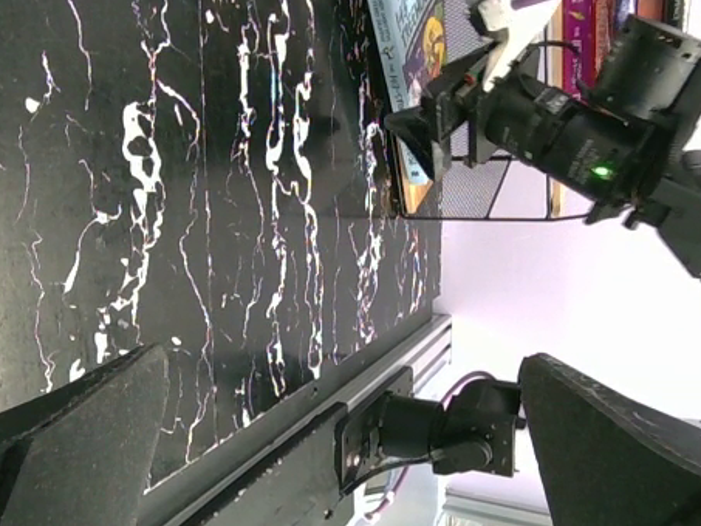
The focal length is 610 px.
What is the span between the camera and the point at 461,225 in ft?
2.886

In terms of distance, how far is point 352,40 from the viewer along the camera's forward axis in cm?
52.9

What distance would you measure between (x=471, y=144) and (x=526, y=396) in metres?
0.356

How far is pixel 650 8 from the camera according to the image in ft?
1.593

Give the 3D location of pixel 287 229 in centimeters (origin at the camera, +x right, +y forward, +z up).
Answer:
(-4.6, 44.3, 2.4)

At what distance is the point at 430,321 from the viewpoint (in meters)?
0.864

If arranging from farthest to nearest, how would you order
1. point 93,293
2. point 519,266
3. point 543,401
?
point 519,266 → point 93,293 → point 543,401

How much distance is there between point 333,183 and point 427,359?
36.6cm

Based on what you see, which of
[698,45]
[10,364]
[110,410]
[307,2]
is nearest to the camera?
[110,410]

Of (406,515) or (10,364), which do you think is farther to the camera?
(406,515)

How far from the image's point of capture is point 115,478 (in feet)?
0.368

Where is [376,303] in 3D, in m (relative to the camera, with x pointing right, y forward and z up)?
(0.027, 0.619, -0.042)

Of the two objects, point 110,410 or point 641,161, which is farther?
point 641,161

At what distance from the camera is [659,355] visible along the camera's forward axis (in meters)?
0.801

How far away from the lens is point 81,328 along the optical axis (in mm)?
274

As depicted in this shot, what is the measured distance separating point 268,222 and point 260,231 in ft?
0.037

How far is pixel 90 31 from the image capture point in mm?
272

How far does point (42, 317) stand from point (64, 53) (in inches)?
4.46

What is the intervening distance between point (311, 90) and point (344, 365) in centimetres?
25.8

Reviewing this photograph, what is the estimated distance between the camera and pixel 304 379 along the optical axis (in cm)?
47.8

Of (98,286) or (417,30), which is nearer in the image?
(98,286)

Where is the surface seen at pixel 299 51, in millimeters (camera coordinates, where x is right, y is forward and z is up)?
(-37, 444, 153)

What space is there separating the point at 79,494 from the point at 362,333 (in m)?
0.494
